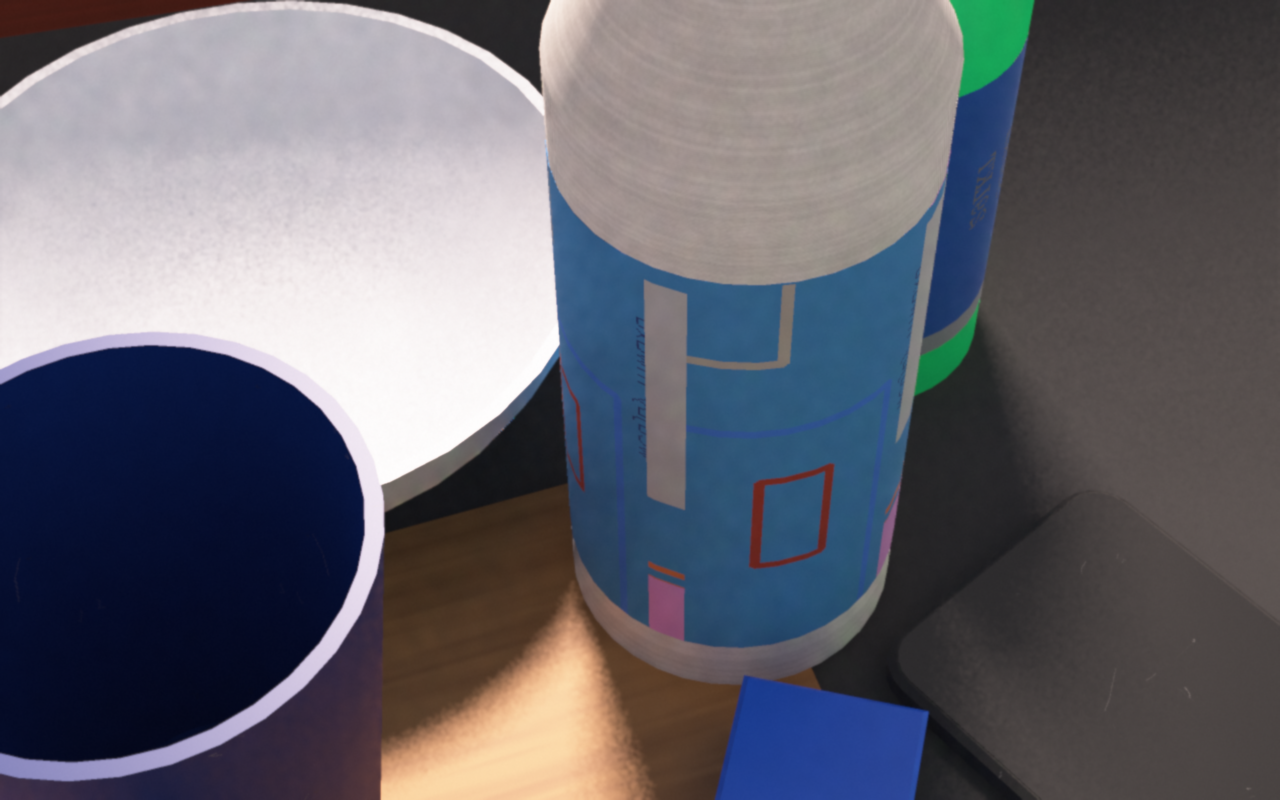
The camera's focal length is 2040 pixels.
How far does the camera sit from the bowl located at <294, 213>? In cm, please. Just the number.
50.7

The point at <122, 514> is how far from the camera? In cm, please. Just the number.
37.4

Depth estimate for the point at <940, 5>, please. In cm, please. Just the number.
32.7

